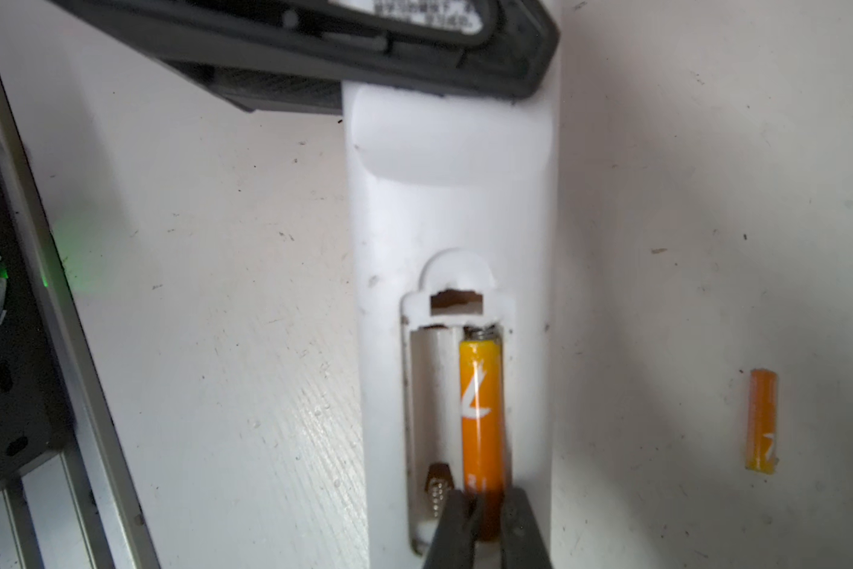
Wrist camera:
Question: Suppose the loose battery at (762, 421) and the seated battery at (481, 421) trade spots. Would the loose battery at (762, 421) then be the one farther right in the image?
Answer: No

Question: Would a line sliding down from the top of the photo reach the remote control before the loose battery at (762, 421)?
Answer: Yes

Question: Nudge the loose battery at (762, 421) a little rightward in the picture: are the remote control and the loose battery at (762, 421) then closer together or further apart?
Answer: Further apart

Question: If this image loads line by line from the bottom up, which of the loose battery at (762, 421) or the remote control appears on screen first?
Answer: The loose battery

